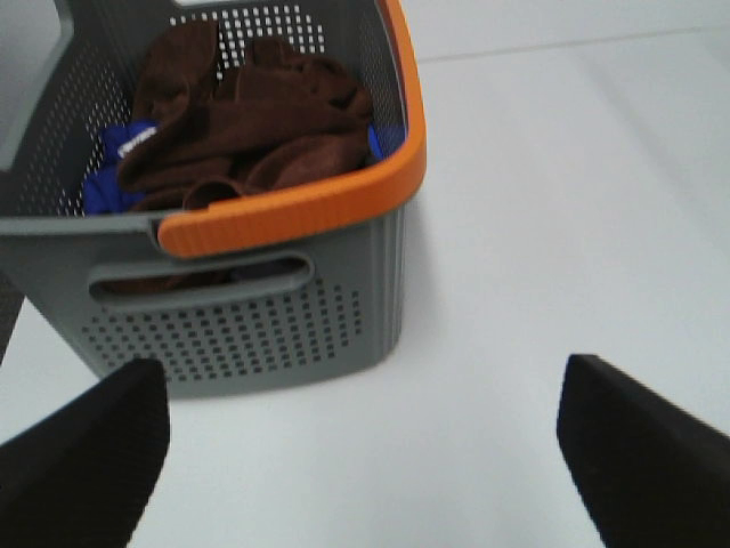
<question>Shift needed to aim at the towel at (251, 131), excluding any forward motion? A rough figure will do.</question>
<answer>8 cm left and 0 cm up, then it's aligned.</answer>
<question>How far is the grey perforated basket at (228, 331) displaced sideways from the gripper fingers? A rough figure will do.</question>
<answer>Probably 8 cm left.</answer>
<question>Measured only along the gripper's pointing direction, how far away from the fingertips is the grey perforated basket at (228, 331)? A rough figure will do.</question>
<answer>About 21 cm, forward only.</answer>
